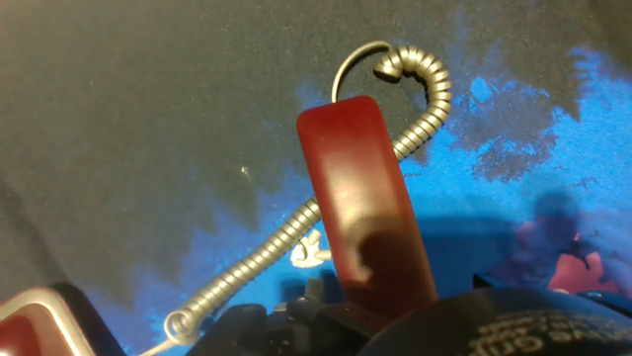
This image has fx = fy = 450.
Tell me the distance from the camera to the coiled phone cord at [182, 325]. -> around 228 mm
